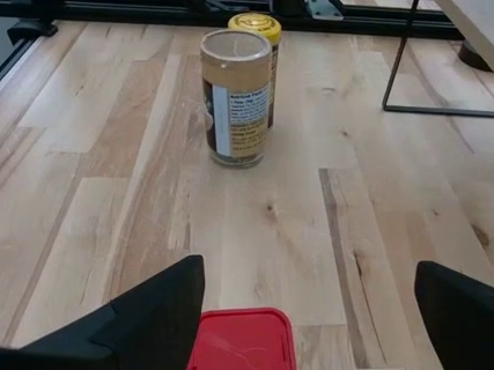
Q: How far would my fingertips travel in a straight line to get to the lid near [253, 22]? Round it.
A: I estimate 12 inches.
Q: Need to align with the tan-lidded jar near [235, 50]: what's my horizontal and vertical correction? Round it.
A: 2 inches left and 3 inches up, then it's aligned.
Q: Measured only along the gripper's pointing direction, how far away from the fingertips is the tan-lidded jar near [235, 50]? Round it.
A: Close to 9 inches.
